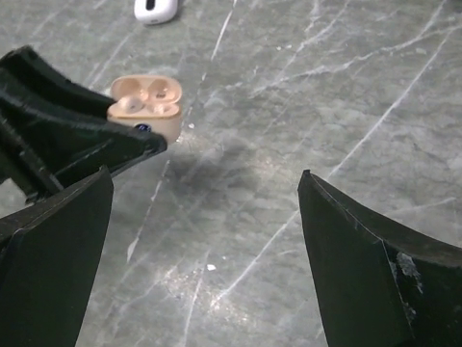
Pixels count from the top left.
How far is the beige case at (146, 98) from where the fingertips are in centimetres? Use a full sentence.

Right now, the beige case at (146, 98) is 15.0 centimetres from the gripper tips.

